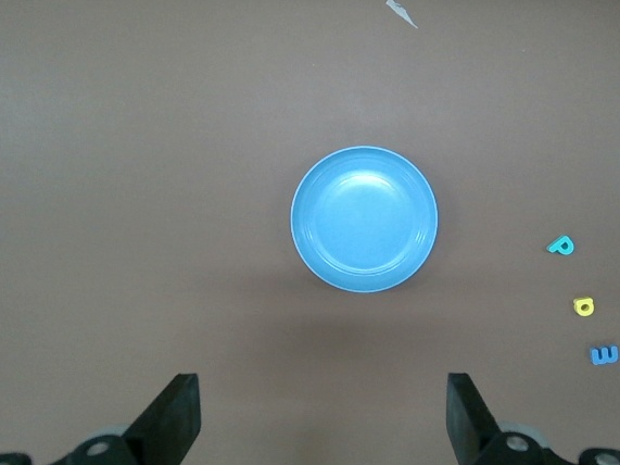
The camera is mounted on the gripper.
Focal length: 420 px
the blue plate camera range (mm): 583
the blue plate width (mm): 195
